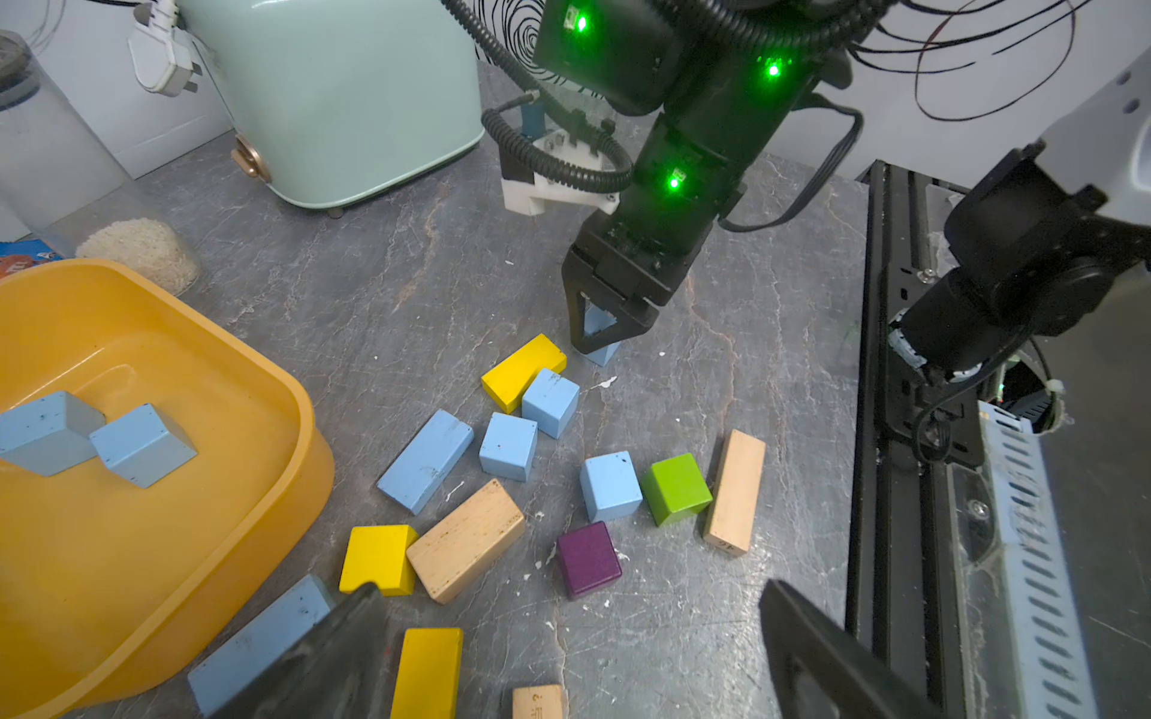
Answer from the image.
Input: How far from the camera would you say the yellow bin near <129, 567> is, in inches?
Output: 8.8 inches
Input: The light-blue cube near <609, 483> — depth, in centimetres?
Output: 24.4 centimetres
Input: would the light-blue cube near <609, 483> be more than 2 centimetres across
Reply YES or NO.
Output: YES
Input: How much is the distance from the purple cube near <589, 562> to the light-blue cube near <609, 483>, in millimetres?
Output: 44 millimetres
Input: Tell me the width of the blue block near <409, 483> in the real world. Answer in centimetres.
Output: 3.2 centimetres
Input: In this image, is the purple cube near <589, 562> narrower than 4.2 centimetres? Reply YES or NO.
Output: YES
